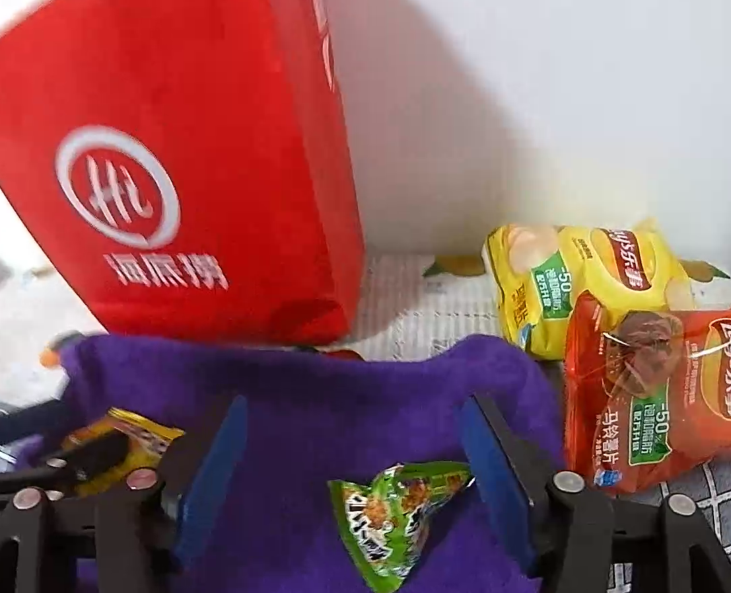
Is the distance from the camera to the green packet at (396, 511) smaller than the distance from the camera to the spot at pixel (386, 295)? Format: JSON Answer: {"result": true}
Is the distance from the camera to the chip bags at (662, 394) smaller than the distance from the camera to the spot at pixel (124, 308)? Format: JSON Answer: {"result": true}
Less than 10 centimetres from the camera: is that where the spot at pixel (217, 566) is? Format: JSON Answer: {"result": false}
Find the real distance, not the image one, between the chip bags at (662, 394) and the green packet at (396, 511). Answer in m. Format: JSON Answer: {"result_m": 0.16}
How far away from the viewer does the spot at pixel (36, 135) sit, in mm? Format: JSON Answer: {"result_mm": 162}
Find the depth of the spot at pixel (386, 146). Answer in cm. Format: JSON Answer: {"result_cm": 30}
